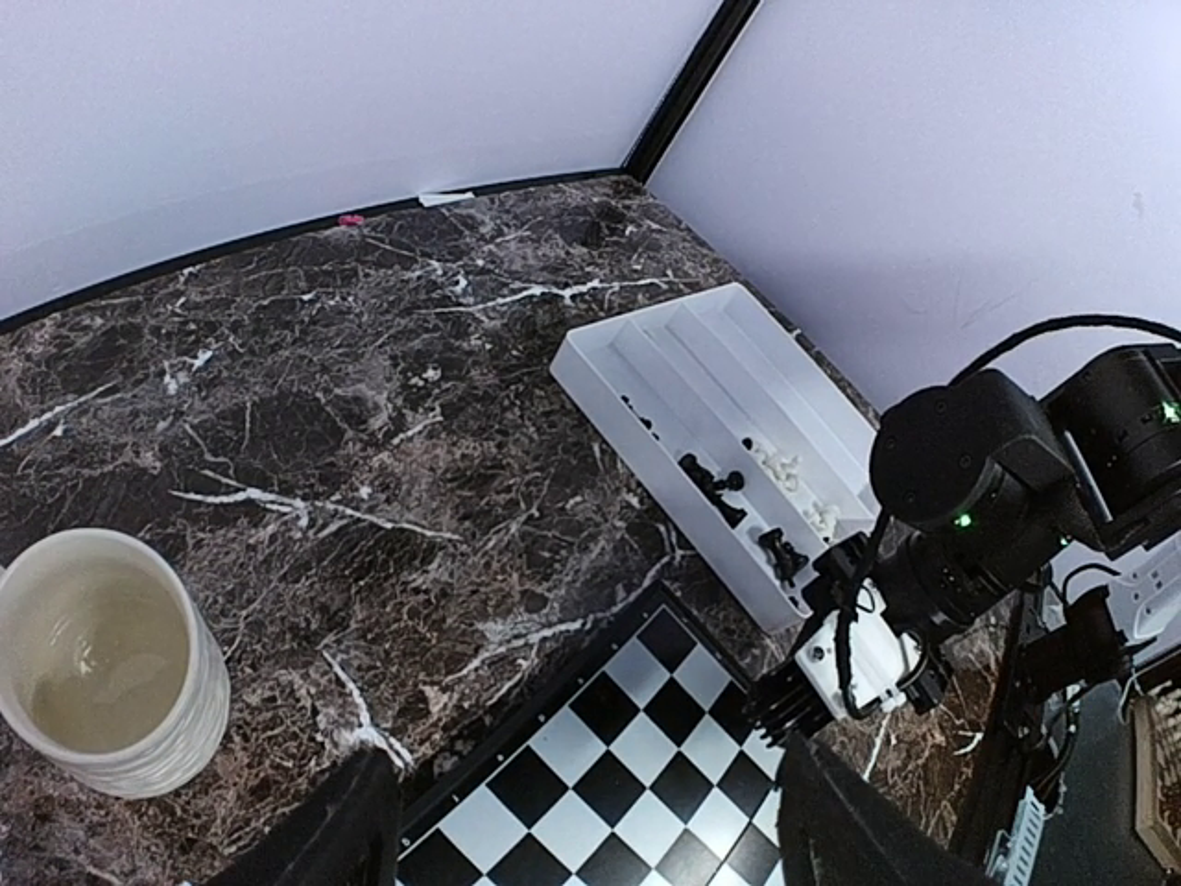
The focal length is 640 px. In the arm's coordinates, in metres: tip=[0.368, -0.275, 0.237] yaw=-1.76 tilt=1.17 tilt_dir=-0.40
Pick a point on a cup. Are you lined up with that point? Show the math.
Cup: pixel (113, 665)
Spot straight below the gripper: (386, 845)
Offset right in the image ≈ -0.144 m
Offset up in the image ≈ 0.053 m
Image right, in the arm's axes = (cos(yaw), sin(yaw)) = (cos(-1.76), sin(-1.76)) = (-0.188, -0.982)
Image up, in the arm's axes = (-sin(yaw), cos(yaw)) = (0.982, -0.188)
Move = offset right · image right + offset up · image up = -0.144 · (-0.188, -0.982) + 0.053 · (0.982, -0.188) = (0.079, 0.131) m
Target = tip + move = (0.368, -0.275) + (0.079, 0.131) = (0.447, -0.144) m
Length of the move = √(0.079² + 0.131²) = 0.153 m
Lined up (within 0.02 m)? 0.153 ≥ 0.02, so no
